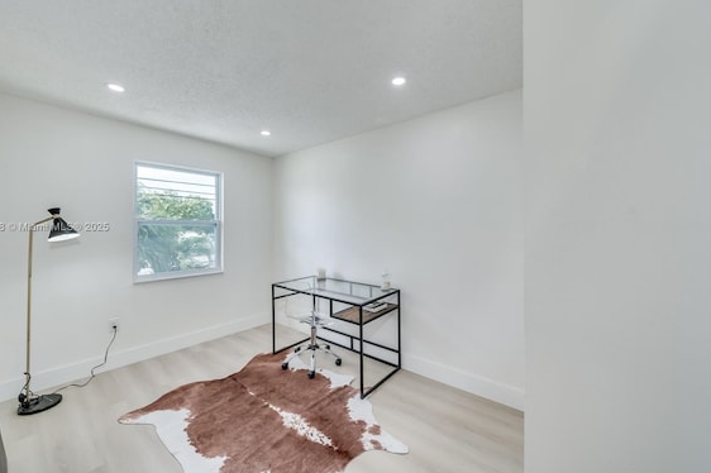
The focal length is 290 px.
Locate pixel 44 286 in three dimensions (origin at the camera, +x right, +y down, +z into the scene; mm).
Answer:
(-2721, 432, 2487)

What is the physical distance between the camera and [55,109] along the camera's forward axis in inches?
97.0

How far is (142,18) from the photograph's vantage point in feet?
4.68

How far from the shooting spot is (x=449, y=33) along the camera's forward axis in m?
1.58

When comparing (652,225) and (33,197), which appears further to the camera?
(33,197)

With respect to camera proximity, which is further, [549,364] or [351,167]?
[351,167]

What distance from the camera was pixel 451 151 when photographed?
8.47 ft

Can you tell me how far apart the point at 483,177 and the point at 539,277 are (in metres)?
1.46

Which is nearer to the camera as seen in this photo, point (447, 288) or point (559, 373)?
point (559, 373)

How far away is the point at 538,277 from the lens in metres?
1.16

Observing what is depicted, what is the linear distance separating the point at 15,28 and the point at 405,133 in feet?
8.92

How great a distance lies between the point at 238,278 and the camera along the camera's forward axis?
3915 millimetres

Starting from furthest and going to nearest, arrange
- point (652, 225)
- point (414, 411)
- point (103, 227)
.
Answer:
point (103, 227) → point (414, 411) → point (652, 225)

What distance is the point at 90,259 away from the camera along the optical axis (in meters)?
2.72

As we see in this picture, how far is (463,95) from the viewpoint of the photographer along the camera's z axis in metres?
2.32

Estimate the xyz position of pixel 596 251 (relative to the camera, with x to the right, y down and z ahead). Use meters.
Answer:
(0.86, 0.05, 1.03)

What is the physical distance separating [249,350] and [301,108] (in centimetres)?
269

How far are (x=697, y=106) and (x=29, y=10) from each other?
110 inches

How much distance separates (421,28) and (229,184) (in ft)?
10.0

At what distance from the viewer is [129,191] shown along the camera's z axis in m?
2.94

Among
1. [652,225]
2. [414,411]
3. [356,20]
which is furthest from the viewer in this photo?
[414,411]

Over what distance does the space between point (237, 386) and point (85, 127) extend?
279 cm

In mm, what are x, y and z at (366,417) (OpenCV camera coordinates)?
(77, 1342, 2176)
